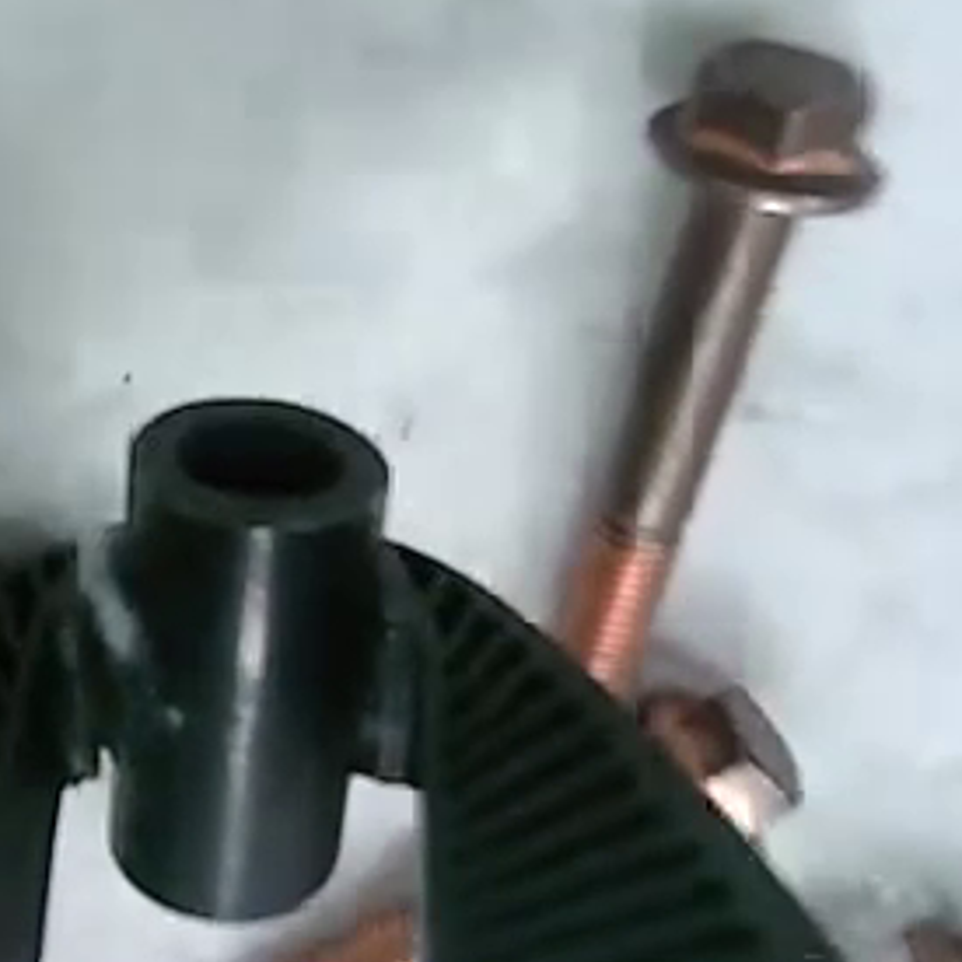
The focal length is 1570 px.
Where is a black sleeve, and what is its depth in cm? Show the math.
Location: (246, 729)
Opposite edges: (225, 399), (275, 915)
Span in the image = √((275 - 225)² + (915 - 399)²) = 518 px
Real span ≈ 4.2 cm
Distance = focal length · real span / span in the image = 1570 · 4.2 / 518 = 12.7 cm
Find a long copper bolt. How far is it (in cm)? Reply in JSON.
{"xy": [701, 348], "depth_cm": 14.6}
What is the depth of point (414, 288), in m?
0.15
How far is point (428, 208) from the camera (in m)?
0.15
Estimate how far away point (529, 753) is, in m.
0.10
